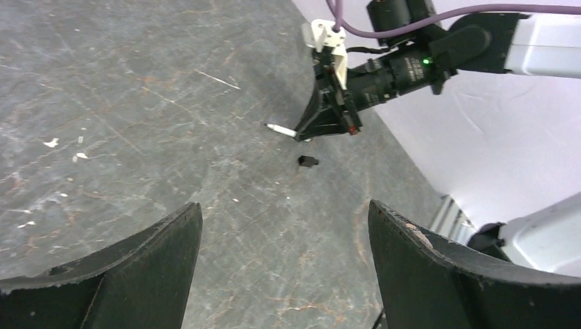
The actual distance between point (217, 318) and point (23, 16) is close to 362 millimetres.
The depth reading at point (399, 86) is 393 millimetres.
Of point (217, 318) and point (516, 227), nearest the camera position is point (217, 318).
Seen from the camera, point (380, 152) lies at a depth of 632 millimetres.
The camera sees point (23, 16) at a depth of 324 millimetres.
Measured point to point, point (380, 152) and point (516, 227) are 282 millimetres apart.
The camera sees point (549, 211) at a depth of 369 millimetres.
